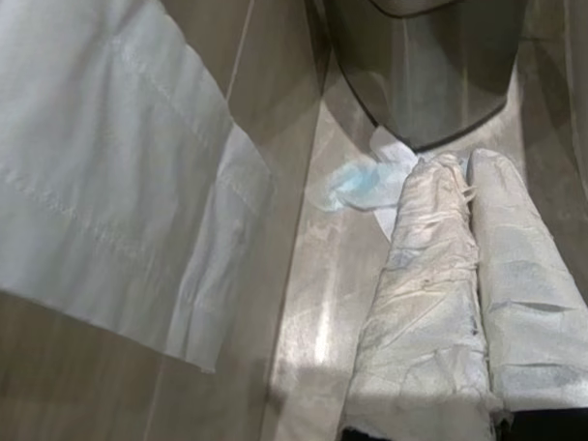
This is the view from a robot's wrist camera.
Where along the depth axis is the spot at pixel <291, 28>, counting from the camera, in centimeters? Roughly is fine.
69 cm
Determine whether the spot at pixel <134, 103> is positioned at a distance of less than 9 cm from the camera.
No
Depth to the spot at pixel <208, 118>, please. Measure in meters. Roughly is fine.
0.25 m
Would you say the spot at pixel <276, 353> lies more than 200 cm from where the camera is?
No
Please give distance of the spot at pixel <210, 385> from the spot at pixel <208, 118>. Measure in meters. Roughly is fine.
0.37 m
